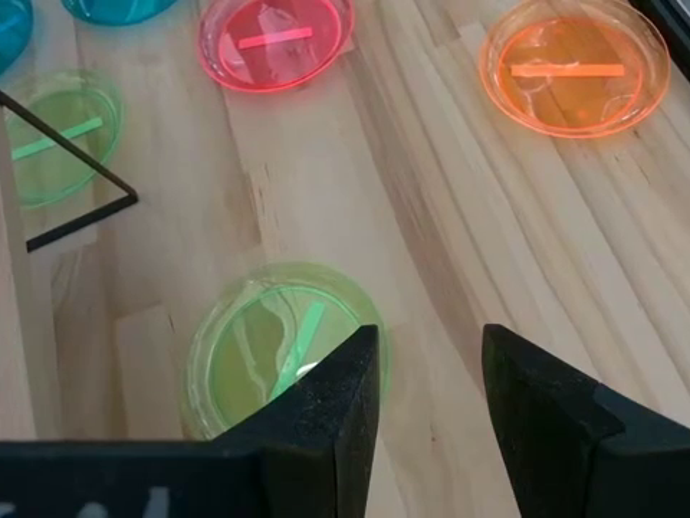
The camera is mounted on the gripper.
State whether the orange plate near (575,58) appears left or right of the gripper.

Should be right.

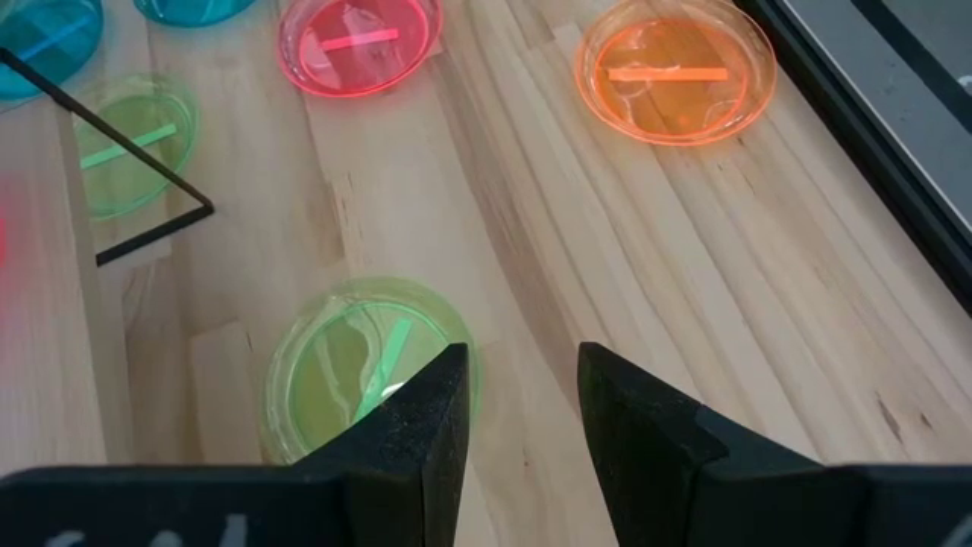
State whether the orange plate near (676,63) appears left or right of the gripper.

Should be right.

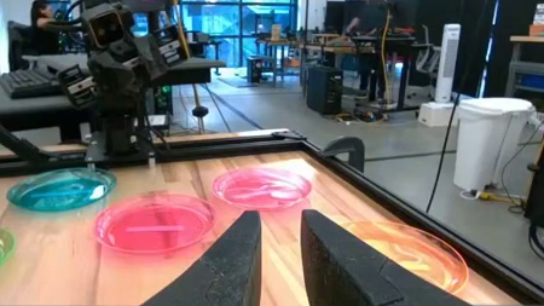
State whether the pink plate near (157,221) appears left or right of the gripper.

Should be left.

